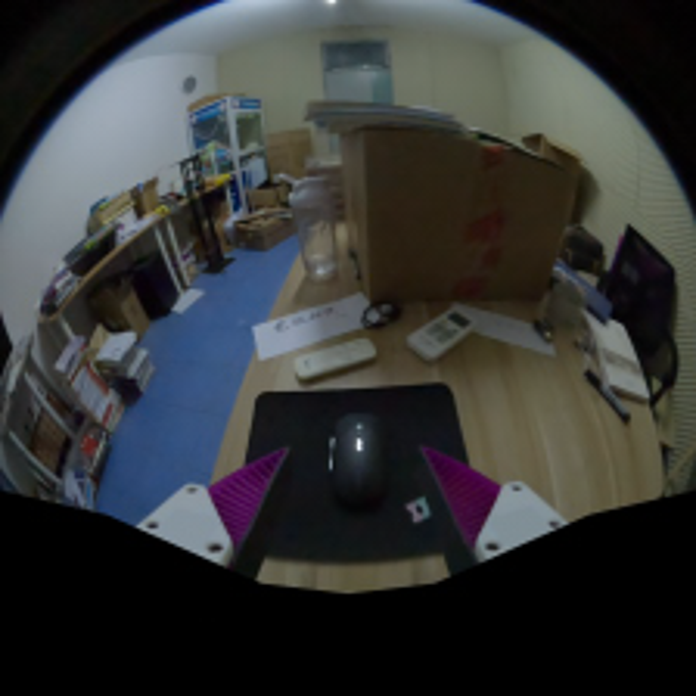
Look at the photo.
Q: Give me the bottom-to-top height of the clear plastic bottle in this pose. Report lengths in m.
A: 0.205 metres
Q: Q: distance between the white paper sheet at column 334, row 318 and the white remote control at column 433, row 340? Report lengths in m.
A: 0.174 metres
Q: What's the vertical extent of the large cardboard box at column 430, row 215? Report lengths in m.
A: 0.296 metres
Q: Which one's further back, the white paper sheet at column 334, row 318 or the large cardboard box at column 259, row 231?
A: the large cardboard box
